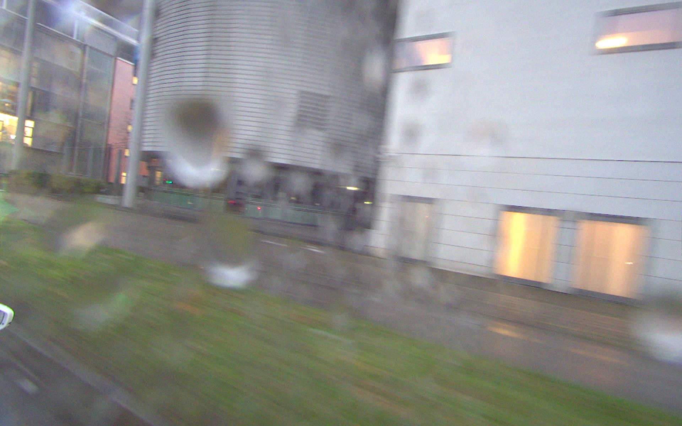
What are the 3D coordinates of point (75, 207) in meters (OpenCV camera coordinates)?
(-13.25, -0.71, 17.39)

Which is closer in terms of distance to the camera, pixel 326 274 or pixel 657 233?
pixel 326 274

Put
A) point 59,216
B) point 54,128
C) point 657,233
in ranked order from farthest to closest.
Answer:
point 54,128
point 59,216
point 657,233

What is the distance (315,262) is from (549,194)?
268 inches

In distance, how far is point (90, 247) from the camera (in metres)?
7.04

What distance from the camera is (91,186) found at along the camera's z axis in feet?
68.3

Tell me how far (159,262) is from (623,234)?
10.9 meters

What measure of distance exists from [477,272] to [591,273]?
2868 millimetres

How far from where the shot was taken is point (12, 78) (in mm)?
40157

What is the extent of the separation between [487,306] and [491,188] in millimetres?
4897

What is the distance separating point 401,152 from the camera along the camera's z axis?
39.4 ft

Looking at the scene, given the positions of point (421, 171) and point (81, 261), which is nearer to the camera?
point (81, 261)

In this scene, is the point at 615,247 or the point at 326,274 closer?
the point at 326,274

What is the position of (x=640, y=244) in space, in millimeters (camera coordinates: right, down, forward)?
(7556, 522, 8872)

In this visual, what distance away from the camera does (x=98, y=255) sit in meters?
6.37

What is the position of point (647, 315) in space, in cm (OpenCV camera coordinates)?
(702, 206, 808)

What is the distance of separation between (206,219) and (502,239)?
14.1 metres

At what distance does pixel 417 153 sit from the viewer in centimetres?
1178

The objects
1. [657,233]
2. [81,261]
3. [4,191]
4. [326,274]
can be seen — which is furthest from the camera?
[4,191]

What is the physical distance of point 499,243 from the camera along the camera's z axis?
10454mm

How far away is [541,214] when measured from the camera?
9.91m

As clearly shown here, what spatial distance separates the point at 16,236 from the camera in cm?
730

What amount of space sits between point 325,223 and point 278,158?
484 cm
